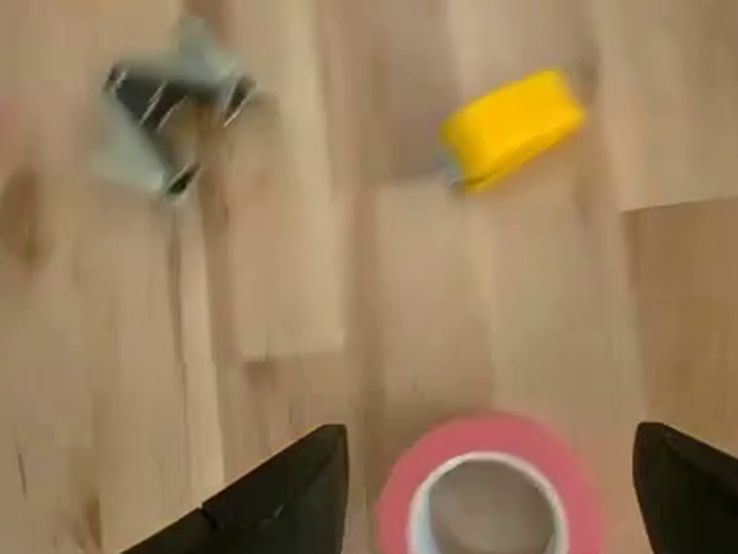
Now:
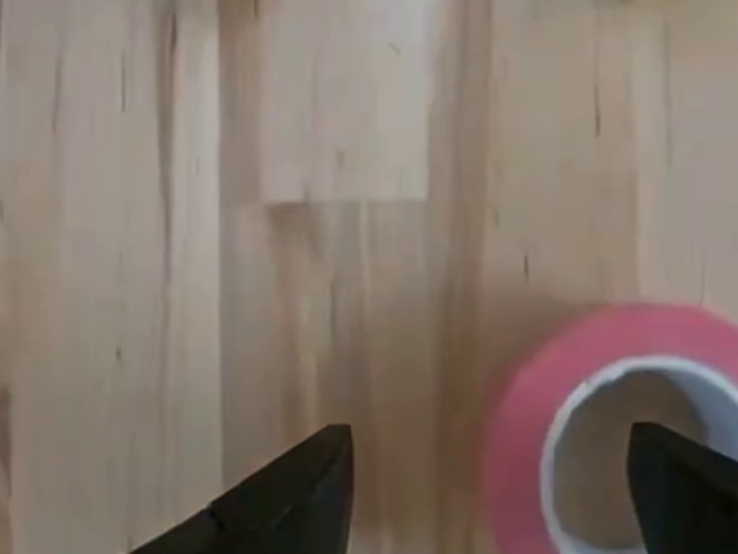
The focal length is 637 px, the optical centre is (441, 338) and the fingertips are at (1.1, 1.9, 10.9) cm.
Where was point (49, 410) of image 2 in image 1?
[122, 510]
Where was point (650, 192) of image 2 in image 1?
[496, 329]
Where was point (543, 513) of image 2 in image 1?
out of view
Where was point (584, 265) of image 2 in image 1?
[454, 384]
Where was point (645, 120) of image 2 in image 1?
[487, 279]
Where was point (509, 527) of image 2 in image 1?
out of view
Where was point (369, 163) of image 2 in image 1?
[304, 328]
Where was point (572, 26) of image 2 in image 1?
[431, 220]
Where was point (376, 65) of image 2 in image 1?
[304, 260]
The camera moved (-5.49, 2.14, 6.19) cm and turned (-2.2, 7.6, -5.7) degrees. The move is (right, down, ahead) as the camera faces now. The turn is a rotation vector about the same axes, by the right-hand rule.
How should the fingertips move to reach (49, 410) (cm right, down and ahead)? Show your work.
Same point in image 1: (122, 510)
Lens distortion: small
Corrected for the turn = (122, 510) rotated by (2.2, -7.6, 5.7) degrees = (-4, 458)
Disparity in x = -4 - 49 = -53 px
Pixels from centre = -4 - 441 = -445 px
Depth = (focal length * move right - pixels from centre * move ahead) / disparity = (637 * (-5.49) - (-445) * 6.19) / (-53) = (-3497.13 - (-2754.55)) / (-53) = -742.58 / (-53) = 14.0 cm
Right of the camera = (x - centre x) * depth / focal length = (49 - 441) * 14.0 / 637 = -8.6 cm
Down from the camera = (y - centre y) * depth / focal length = (410 - 338) * 14.0 / 637 = 1.6 cm
Offset = (right, down, depth) - fingertips = (-8.6, 1.6, 14.0) - (1.1, 1.9, 10.9) = (-9.7, -0.3, 3.1) cm
Between the fingers? no
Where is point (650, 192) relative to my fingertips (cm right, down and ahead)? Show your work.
Same point in image 1: (496, 329)
Lens distortion: small
Corrected for the turn = (496, 329) rotated by (2.2, -7.6, 5.7) degrees = (413, 306)
Disparity in x = 413 - 650 = -237 px
Pixels from centre = 413 - 441 = -28 px
Depth = (focal length * move right - pixels from centre * move ahead) / disparity = (637 * (-5.49) - (-28) * 6.19) / (-237) = (-3497.13 - (-173.32)) / (-237) = -3323.81 / (-237) = 14.0 cm
Right of the camera = (x - centre x) * depth / focal length = (650 - 441) * 14.0 / 637 = 4.6 cm
Down from the camera = (y - centre y) * depth / focal length = (192 - 338) * 14.0 / 637 = -3.2 cm
Offset = (right, down, depth) - fingertips = (4.6, -3.2, 14.0) - (1.1, 1.9, 10.9) = (3.5, -5.1, 3.1) cm
Between the fingers? no
